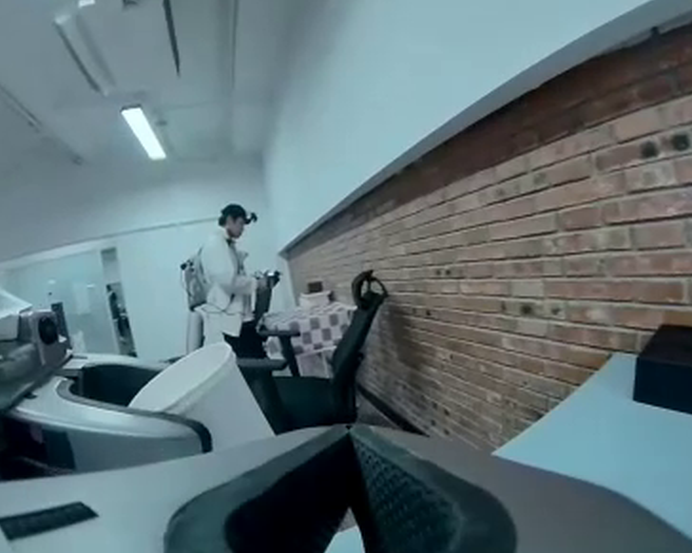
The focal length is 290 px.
* **the point at (550, 365)/the point at (314, 286) farther from lens:** the point at (314, 286)
* **closer to camera (the point at (246, 124) vs the point at (164, 69)):** the point at (164, 69)
* **camera-to-point at (240, 175) distance:** 4.30 m
* **the point at (464, 382) depth value:** 1.06 m
* **range to the point at (202, 105):** 2.86 m
